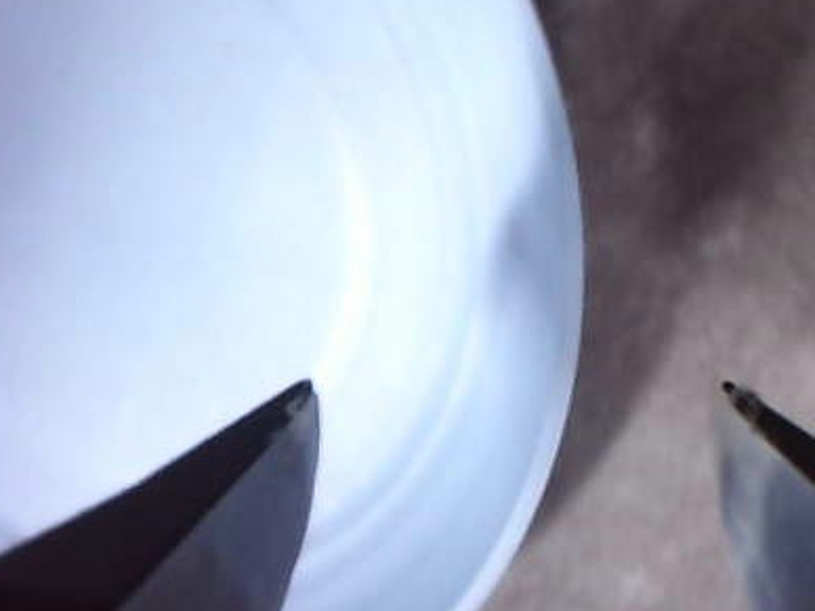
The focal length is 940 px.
Do I correct left or right to get aligned with the blue plate at pixel <112, 141>?
Answer:
left
So how far away from us is the blue plate at pixel <112, 141> in this picture in mm? Number only.
Answer:
178
